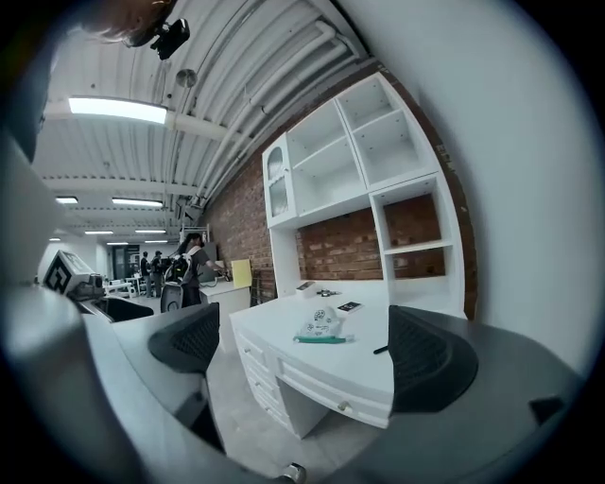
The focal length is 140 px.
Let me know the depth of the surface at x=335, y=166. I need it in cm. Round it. 89 cm
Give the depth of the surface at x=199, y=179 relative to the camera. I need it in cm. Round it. 268 cm
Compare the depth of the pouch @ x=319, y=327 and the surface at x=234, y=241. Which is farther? the surface at x=234, y=241
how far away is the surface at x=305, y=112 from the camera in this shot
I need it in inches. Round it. 47 in
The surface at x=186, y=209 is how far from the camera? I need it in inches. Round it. 126 in
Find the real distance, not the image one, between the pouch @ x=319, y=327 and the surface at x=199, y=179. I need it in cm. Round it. 364 cm
